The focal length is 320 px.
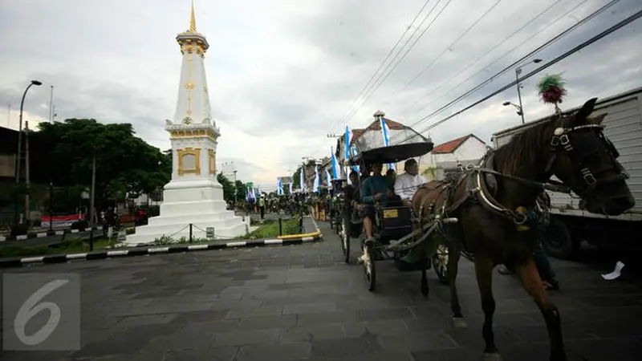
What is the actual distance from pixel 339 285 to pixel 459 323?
7.64ft

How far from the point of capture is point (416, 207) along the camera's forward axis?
4.89m

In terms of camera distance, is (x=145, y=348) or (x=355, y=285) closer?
(x=145, y=348)

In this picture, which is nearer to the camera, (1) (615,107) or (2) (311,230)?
(1) (615,107)

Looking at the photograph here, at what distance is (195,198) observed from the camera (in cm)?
1387

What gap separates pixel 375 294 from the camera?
4.81 metres

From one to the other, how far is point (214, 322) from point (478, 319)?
312 centimetres

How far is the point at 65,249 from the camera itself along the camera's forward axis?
12438 millimetres

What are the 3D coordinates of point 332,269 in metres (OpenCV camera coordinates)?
(0.25, 1.89, 6.75)

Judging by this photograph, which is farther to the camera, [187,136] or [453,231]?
[187,136]

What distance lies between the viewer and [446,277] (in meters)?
5.05

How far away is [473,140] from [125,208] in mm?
44612

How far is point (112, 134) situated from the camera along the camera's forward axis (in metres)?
25.2

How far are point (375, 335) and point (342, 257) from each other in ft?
15.4

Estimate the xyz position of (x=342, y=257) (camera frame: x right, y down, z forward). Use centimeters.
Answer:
(54, 195, 800)

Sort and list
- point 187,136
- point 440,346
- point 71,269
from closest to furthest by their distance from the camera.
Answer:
point 440,346, point 71,269, point 187,136

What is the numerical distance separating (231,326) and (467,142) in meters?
35.1

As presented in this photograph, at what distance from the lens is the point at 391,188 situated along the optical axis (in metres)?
5.62

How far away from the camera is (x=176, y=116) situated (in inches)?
568

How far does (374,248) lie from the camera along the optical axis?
4879 mm

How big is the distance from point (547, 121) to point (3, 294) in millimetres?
8770

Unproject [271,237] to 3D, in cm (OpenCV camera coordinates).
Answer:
(-187, 218, 1205)

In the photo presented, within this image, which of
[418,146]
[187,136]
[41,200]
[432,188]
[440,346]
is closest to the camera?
[440,346]
